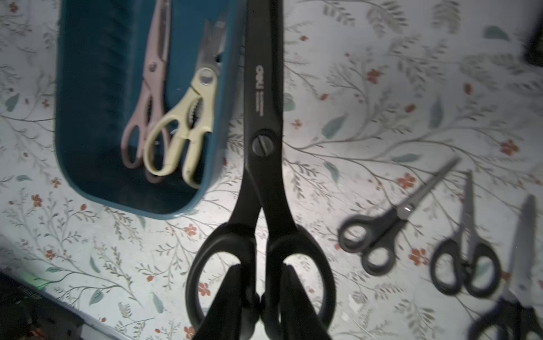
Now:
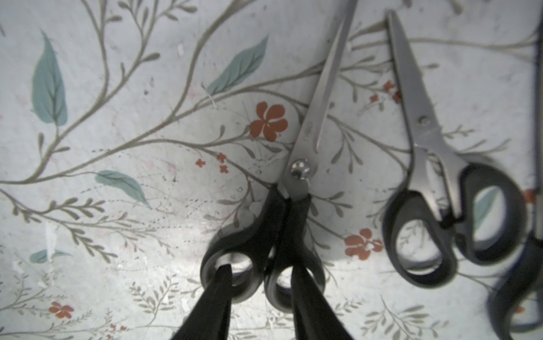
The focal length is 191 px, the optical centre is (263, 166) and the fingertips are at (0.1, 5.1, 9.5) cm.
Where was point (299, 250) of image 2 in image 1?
[392, 242]
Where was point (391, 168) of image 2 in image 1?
[447, 227]
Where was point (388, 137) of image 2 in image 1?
[451, 213]
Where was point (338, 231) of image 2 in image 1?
[410, 243]
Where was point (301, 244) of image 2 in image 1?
[393, 240]
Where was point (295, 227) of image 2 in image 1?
[394, 231]
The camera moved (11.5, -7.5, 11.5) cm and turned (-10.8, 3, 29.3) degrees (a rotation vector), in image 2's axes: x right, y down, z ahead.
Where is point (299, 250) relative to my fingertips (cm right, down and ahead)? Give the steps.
Match in image 1: (392, 242)
Lens distortion: small
With the camera's turn undone = (392, 242) rotated by (10.8, -3, -29.3) degrees = (386, 138)
Shift in y = 138 − 250 = -112 px
Pixels from centre = 138 − 166 = -28 px
Depth = (focal length × move down − pixels from centre × move ahead) ÷ shift = (191 × (-7.5) − (-28) × 11.5) ÷ (-112) = (-1432.5 − (-322)) ÷ (-112) = -1110.5 ÷ (-112) = 9.9 cm
Right of the camera ≈ 1.9 cm
Down from the camera ≈ 4.1 cm
From the fingertips = (right, down, depth) − fingertips = (1.9, 4.1, 9.9) − (0.1, 5.1, 9.5) = (1.8, -1.0, 0.4) cm
Between the fingers? maybe
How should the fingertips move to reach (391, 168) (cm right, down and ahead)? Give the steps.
Match in image 1: (447, 227)
Lens distortion: small, but non-square pixels can throw off triangulation
Depth by eye ≈ 8.5 cm
Right of the camera = (x − centre x) × depth ÷ focal length = (391 − 263) × 8.5 ÷ 191 = 5.7 cm
Down from the camera = (y − centre y) × depth ÷ focal length = (168 − 166) × 8.5 ÷ 191 = 0.1 cm
From the fingertips = (right, down, depth) − fingertips = (5.7, 0.1, 8.5) − (0.1, 5.1, 9.5) = (5.6, -5.0, -1.0) cm
Between the fingers? no
